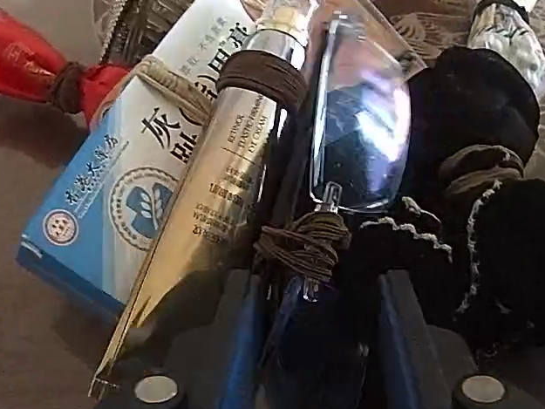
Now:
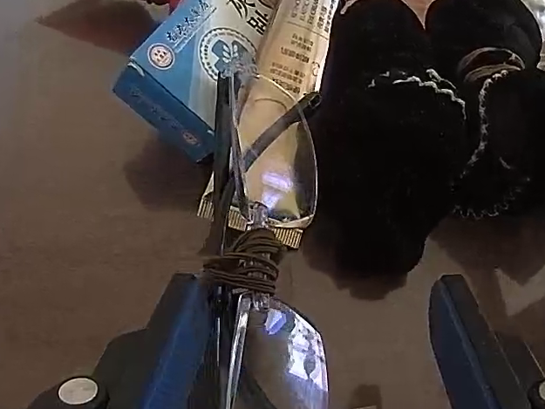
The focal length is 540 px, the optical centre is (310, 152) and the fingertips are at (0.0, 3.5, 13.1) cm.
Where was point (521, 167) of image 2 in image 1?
[521, 310]
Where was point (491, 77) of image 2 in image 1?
[481, 194]
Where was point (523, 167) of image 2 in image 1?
[525, 310]
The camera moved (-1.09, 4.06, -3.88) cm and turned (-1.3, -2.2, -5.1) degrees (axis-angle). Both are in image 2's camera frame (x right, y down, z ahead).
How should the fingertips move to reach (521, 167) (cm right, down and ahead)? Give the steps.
In image 1: (521, 310)
Lens distortion: too large to triangulate
Depth ~ 17.3 cm
Right of the camera ~ 7.1 cm
Down from the camera ~ 0.5 cm
Offset = (right, down, depth) - fingertips = (7.1, 0.5, 17.3) - (0.0, 3.5, 13.1) = (7.1, -3.0, 4.2) cm
Between the fingers? no
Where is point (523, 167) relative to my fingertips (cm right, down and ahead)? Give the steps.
In image 1: (525, 310)
Lens distortion: too large to triangulate
Depth ~ 17.3 cm
Right of the camera ~ 7.2 cm
Down from the camera ~ 0.5 cm
Offset = (right, down, depth) - fingertips = (7.2, 0.5, 17.3) - (0.0, 3.5, 13.1) = (7.2, -3.0, 4.2) cm
Between the fingers? no
